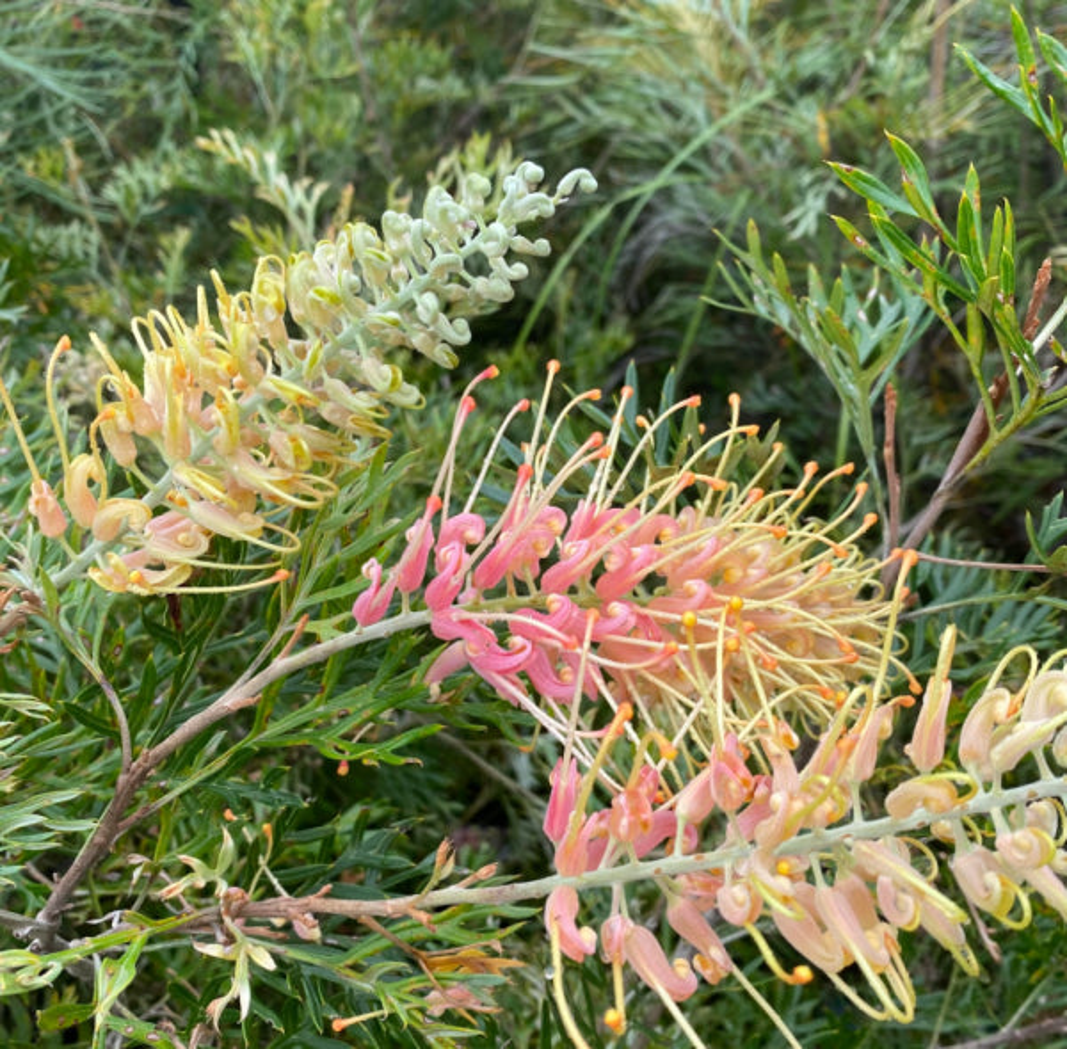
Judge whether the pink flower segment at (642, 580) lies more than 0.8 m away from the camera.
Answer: No.
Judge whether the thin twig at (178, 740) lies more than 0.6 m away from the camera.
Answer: No.
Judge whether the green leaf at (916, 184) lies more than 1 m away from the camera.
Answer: No.
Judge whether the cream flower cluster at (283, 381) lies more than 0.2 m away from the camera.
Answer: Yes.
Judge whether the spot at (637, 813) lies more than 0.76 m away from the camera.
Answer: No.
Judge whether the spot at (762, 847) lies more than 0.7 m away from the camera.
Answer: No.
